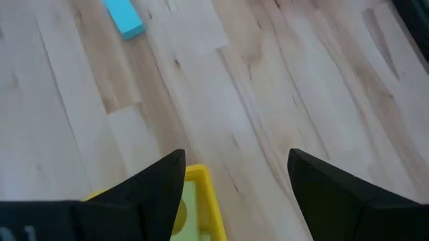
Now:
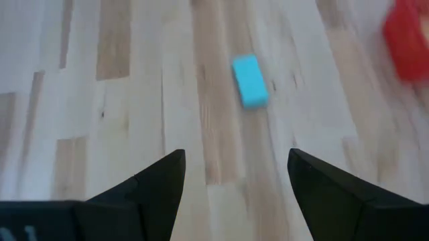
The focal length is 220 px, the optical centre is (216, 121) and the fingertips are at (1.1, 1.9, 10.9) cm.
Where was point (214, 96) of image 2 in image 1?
[96, 35]
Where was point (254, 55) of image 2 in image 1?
out of view
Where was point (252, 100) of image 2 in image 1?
[128, 30]
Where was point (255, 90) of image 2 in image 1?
[131, 22]
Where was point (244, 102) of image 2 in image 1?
[123, 34]
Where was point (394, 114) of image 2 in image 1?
[257, 19]
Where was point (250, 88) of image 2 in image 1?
[124, 19]
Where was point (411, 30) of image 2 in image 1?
out of view
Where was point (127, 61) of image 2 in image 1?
out of view
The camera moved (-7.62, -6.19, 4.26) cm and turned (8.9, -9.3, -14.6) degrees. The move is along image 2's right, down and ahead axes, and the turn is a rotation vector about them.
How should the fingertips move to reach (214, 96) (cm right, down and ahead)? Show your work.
In image 1: (96, 35)
Lens distortion: small
With the camera's turn undone = (96, 35) rotated by (-8.9, 9.3, 14.6) degrees = (161, 56)
Parallax in x = 161 − 214 = -53 px
Pixels from centre = 161 − 216 = -55 px
Depth = (focal length × move right − pixels from centre × move ahead) / parallax = (220 × (-7.62) − (-55) × 4.26) / (-53) = (-1676.4 − (-234.3)) / (-53) = -1442.1 / (-53) = 27.2 cm
Right of the camera = (x − centre x) × depth / focal length = (214 − 216) × 27.2 / 220 = -0.2 cm
Down from the camera = (y − centre y) × depth / focal length = (96 − 121) × 27.2 / 220 = -3.1 cm
From the fingertips = (right, down, depth) − fingertips = (-0.2, -3.1, 27.2) − (1.1, 1.9, 10.9) = (-1.3, -5.0, 16.3) cm
Between the fingers? no
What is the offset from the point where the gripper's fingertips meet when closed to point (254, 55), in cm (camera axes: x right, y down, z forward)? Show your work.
In image 1: out of view, so can't triangulate
Estimated depth ≈ 26.4 cm
Right of the camera = (x − centre x) × depth / focal length = (254 − 216) × 26.4 / 220 = 4.6 cm
Down from the camera = (y − centre y) × depth / focal length = (55 − 121) × 26.4 / 220 = -7.9 cm
From the fingertips = (right, down, depth) − fingertips = (4.6, -7.9, 26.4) − (1.1, 1.9, 10.9) = (3.5, -9.8, 15.5) cm
Between the fingers? no
